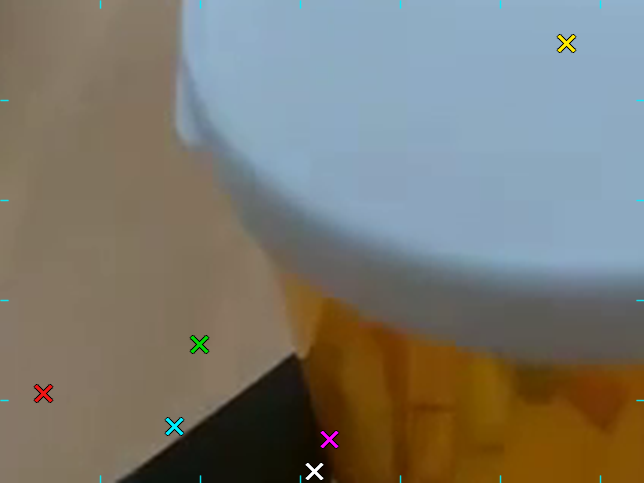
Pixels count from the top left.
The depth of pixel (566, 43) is 5.5cm.
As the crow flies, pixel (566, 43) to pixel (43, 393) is 14.4cm.
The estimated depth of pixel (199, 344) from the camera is 17.9cm.
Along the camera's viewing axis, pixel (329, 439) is 8.8cm out.
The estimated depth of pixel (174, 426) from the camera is 17.0cm.
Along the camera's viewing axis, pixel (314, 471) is 9.1cm out.
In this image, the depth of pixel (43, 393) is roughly 17.9cm.
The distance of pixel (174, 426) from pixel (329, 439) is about 8.7cm.
